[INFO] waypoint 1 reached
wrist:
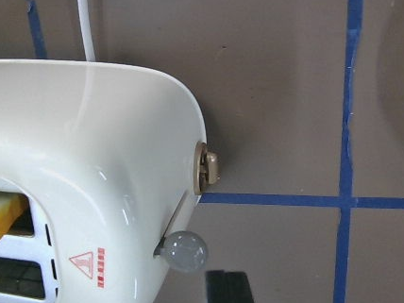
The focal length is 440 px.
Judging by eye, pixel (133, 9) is 32.5 centimeters from the camera.
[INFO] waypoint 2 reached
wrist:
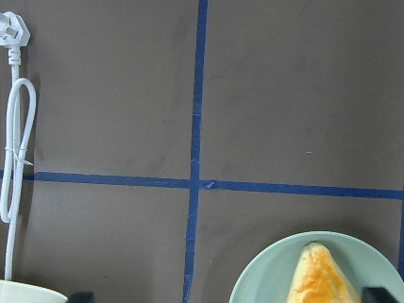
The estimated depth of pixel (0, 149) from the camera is 47.9 centimeters.
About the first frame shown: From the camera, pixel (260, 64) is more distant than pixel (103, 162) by 11.1 centimeters.
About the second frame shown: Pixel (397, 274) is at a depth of 46.5 centimeters.
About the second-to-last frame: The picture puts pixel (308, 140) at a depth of 34.1 centimeters.
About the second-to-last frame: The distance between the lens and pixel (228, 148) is 35.6 centimeters.
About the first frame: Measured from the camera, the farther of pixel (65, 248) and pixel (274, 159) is pixel (274, 159).
